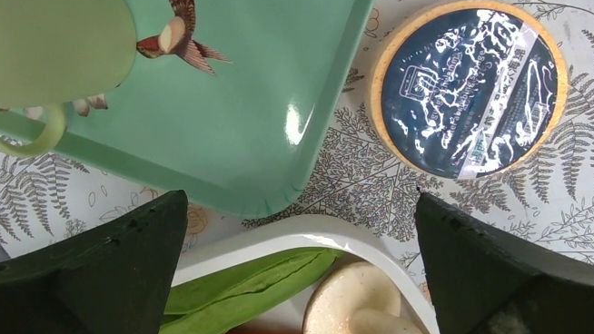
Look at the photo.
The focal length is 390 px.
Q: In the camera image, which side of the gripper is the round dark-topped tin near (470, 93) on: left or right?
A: Right.
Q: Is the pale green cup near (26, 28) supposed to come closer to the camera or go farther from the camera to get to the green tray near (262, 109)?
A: Farther.
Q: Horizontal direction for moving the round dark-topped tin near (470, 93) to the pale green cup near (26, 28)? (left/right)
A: Left.
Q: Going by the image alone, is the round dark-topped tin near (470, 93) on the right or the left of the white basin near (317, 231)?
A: Right.
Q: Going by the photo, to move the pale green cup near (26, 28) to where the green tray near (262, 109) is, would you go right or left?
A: Right.
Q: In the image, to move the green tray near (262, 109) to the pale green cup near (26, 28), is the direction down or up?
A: Up.
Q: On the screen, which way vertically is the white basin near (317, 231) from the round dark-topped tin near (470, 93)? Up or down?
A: Down.
